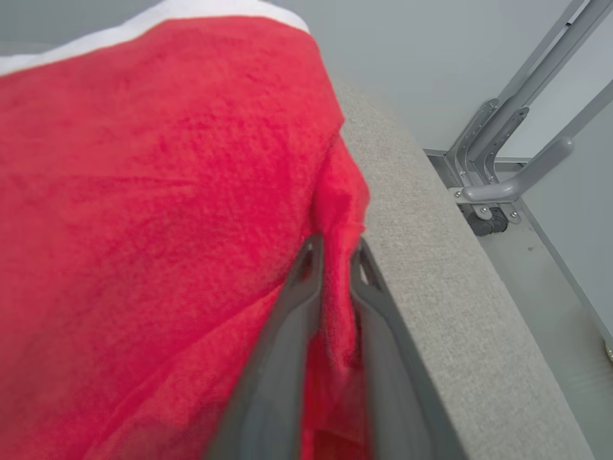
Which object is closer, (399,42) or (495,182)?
(399,42)

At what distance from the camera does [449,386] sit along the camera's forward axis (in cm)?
15.1

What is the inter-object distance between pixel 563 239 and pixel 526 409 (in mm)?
601

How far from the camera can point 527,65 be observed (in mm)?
591

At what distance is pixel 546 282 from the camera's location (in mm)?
680

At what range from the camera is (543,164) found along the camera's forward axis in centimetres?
63.3

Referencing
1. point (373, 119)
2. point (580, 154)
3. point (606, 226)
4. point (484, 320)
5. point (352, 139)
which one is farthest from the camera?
point (580, 154)

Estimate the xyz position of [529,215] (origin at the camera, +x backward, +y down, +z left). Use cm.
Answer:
(-67.5, -3.4, -51.9)

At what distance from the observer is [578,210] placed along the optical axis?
1.851 ft

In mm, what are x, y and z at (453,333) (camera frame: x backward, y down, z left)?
(-172, 60, -84)

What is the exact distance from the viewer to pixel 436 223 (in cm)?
21.8

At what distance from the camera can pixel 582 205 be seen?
55.8 centimetres

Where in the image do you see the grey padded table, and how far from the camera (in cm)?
[441, 268], 19.6 cm

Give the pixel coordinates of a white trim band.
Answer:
(122, 29)

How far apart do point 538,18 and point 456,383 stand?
691mm

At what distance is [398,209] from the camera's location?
20.7cm

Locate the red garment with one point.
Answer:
(122, 191)

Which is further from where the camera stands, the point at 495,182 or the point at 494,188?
the point at 495,182

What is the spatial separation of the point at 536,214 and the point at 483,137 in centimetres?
22.4

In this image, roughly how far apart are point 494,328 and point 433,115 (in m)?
0.603
